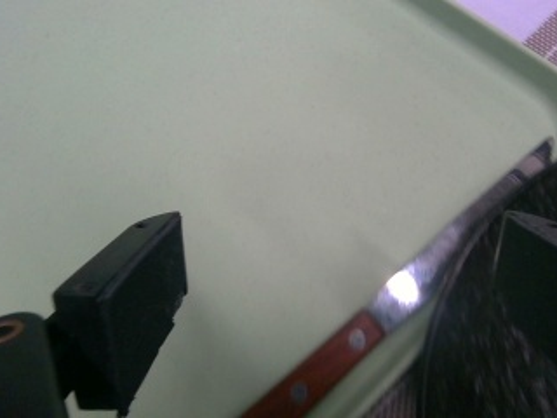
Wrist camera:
<question>Please report how much more distance separates the camera from the surface at <352, 134> than from the knife at <387, 305>. Give it in inches. Number only.</question>
<answer>1.1</answer>
<question>How far off is the surface at <486, 86> from whoever took this picture? Give it in inches. Number only.</question>
<answer>6.5</answer>
<question>is the surface at <444, 253> closer than 3 inches to the camera</question>
<answer>no</answer>
<question>What's the depth to the surface at <117, 263>? Give it in inches. Number only.</question>
<answer>2.9</answer>
<question>In this picture, how far from the camera is the surface at <378, 37>? Give it in inches. Number only.</question>
<answer>7.2</answer>
